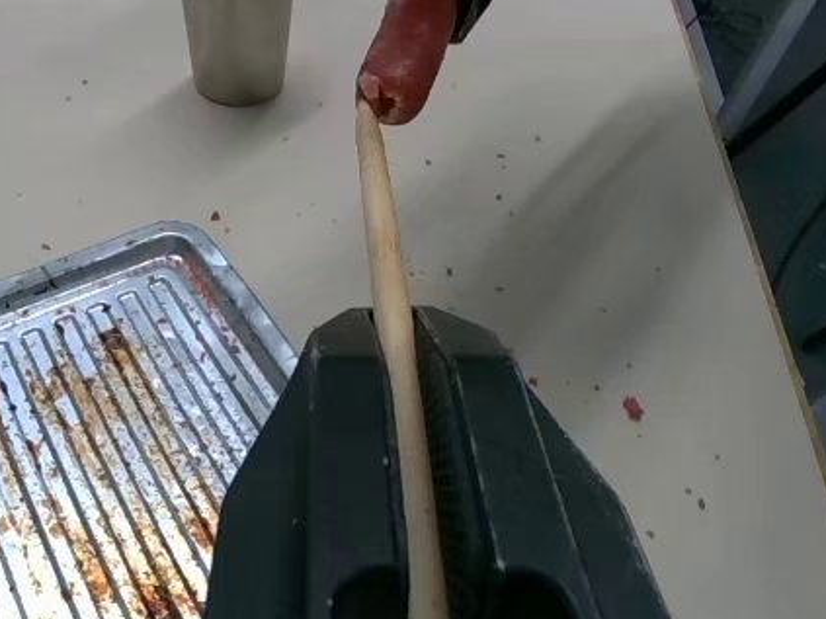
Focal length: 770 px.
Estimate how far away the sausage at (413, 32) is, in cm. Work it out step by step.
Physical size ~ 1.3 cm
Opposite edges: (384, 20), (446, 45)
Apparent size = sqrt((446 - 384)**2 + (45 - 20)**2) = 67 px
Distance from the camera = focal length * physical size / apparent size = 770 * 1.3 / 67 = 14.9 cm
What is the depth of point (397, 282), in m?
0.10
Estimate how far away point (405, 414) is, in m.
0.08
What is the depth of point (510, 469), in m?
0.07
